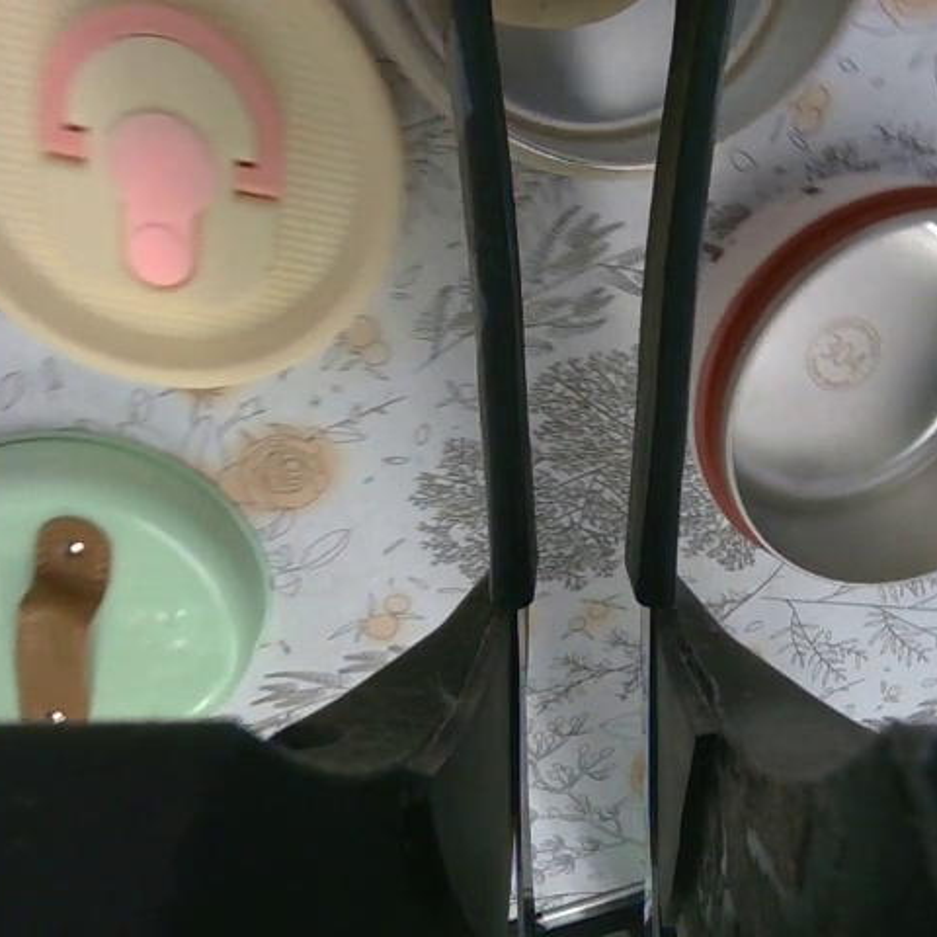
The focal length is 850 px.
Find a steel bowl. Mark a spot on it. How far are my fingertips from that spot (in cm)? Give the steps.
Where the fingertips would meet: at (587, 582), depth ≈ 14.9 cm
Steel bowl: at (896, 391), depth ≈ 27.9 cm
Ahead = object depth - fingertip depth = 27.9 - 14.9 = 13.0 cm
Right of the fingertips ≈ 10.2 cm
Down from the fingertips ≈ -4.7 cm
Total distance = sqrt(ahead^2 + right^2 + down^2) = sqrt(13.0^2 + 10.2^2 + (-4.7)^2) = 17.2 cm
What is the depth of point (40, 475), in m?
0.232
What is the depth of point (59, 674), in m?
0.241
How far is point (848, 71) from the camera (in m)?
0.239
